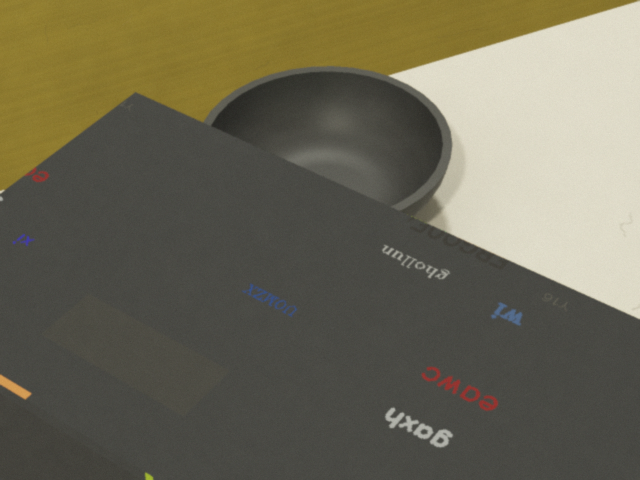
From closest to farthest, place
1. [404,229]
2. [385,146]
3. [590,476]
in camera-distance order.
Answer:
[590,476] < [404,229] < [385,146]

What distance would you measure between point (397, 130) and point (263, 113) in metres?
0.045

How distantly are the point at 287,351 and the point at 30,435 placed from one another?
0.122 ft

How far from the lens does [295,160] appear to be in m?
0.468

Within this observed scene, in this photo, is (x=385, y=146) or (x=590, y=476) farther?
(x=385, y=146)

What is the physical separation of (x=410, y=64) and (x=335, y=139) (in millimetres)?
356

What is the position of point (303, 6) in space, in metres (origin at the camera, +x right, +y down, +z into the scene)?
(-0.009, -0.126, 0.759)

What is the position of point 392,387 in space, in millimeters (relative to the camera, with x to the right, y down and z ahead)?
(10, 20, 189)

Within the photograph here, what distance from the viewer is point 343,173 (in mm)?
463

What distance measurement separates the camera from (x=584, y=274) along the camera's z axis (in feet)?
1.415

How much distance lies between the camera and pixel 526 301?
20.0 cm

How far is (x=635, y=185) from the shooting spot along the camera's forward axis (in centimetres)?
46.1

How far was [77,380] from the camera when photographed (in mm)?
191

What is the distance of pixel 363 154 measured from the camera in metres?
0.468

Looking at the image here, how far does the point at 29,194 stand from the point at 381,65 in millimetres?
603

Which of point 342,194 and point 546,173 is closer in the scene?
point 342,194

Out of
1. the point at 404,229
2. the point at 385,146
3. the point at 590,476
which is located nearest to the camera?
the point at 590,476

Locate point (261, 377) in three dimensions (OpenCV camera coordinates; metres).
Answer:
(-0.008, 0.019, 0.191)

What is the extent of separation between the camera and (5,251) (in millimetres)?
210

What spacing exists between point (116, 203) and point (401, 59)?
1.998ft

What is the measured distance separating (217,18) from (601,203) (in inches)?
13.24

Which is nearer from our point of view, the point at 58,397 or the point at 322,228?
the point at 58,397

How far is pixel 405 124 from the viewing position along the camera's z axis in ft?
1.517
